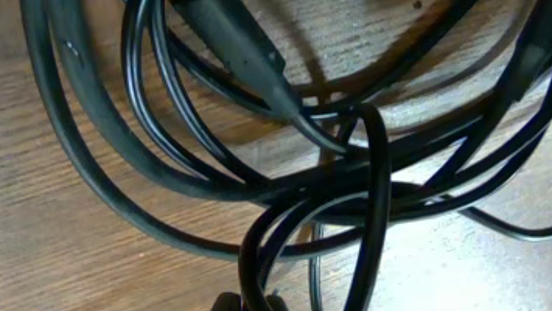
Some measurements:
- Now determine: point x=433, y=75 or point x=101, y=64, which is farther from the camera?
- Point x=433, y=75
- I'd like the distance from the camera to point x=157, y=13.
- 9.0cm
- how far apart point x=101, y=64 and point x=538, y=134
- 12.6cm
- Which has more distance from the camera: point x=92, y=2 or point x=59, y=215?
- Point x=59, y=215
